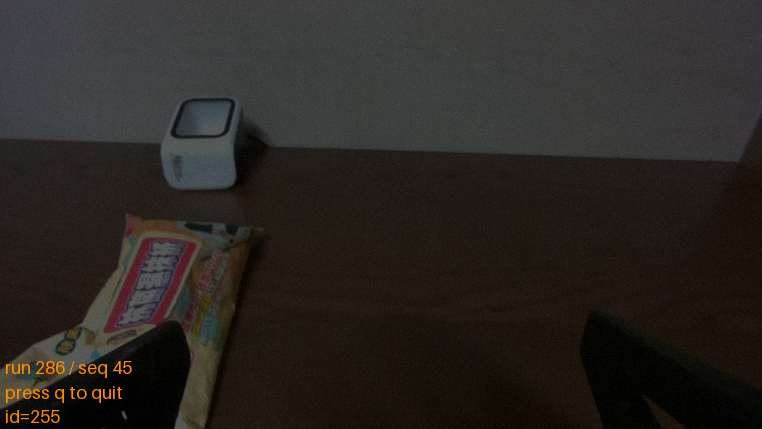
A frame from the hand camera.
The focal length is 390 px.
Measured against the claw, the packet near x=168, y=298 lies left.
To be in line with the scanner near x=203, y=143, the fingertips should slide 212 mm left.
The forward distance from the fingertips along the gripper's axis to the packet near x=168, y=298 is 144 mm.
